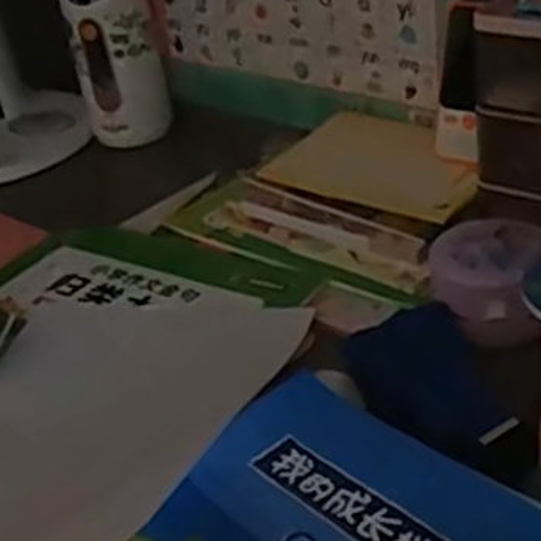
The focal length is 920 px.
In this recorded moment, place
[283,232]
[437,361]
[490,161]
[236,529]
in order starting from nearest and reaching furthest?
[236,529] → [437,361] → [490,161] → [283,232]

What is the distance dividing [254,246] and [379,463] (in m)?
0.304

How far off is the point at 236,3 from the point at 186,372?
424 mm

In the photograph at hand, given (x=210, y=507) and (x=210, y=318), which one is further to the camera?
(x=210, y=318)

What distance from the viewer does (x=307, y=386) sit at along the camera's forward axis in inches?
21.04

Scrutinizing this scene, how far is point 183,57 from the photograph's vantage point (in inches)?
40.24

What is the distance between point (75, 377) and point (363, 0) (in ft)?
1.317

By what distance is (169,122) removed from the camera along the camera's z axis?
1066mm

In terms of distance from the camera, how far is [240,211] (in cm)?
76.9

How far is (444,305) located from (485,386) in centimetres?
7.7

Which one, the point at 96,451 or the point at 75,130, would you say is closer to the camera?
the point at 96,451

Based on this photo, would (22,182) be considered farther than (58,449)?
Yes

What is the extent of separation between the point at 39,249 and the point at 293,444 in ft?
1.220

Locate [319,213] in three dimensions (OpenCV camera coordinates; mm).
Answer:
(40, -46, 737)

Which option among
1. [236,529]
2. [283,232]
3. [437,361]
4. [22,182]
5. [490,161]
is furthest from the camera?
[22,182]

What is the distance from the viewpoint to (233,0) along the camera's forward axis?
3.000 ft

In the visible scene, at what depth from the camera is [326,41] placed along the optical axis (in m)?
0.833

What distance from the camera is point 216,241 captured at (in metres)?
0.775

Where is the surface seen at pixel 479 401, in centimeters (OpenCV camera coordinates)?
(12.1, 7.6, 52.6)

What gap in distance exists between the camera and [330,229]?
72.1cm

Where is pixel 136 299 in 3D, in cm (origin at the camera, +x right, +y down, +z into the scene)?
(-10.0, 2.2, 69.1)

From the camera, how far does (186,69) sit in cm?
102.2

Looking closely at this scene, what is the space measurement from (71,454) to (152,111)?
51.6 centimetres
